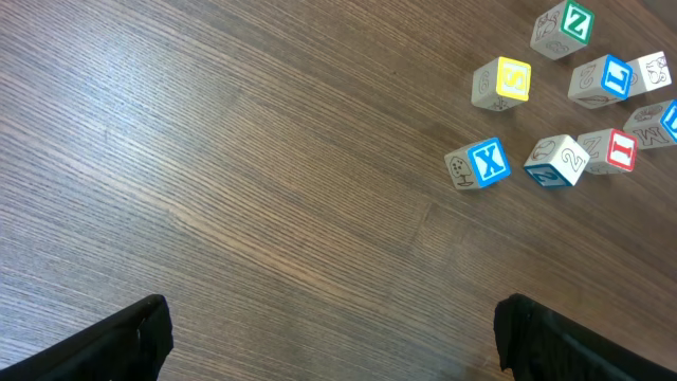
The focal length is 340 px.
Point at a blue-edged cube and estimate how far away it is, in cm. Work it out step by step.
Position in the image: (478, 164)
Edge pixels: (450, 175), (505, 155)
Apparent size = √((505 - 450)² + (175 - 155)²) = 59 px
Real size ≈ 4.2 cm
Depth = focal length · real size / apparent size = 340 · 4.2 / 59 = 24.2 cm
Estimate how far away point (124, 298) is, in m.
0.21
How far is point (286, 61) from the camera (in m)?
0.25
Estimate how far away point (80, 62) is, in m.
0.21
